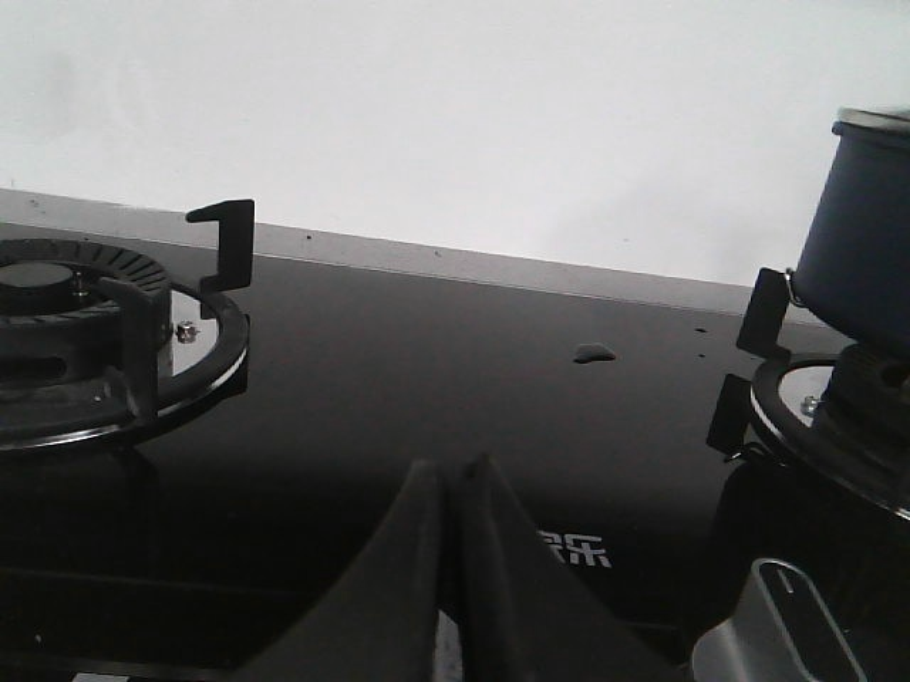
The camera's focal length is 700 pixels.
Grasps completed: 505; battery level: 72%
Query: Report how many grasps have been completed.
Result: 505 grasps have been completed.
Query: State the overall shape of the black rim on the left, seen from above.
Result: round, like a ring
Query: Aligning with the silver knob near column 779, row 632. Lateral correction? Vertical correction? [cm]
Result: Right: 7.6cm and down: 5.5cm
Query: How far is the silver knob near column 779, row 632 from me, looking through this camera? [cm]
Result: About 16.4cm
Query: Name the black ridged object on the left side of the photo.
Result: a gas stove burner
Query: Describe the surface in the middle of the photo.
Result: a glossy black stovetop
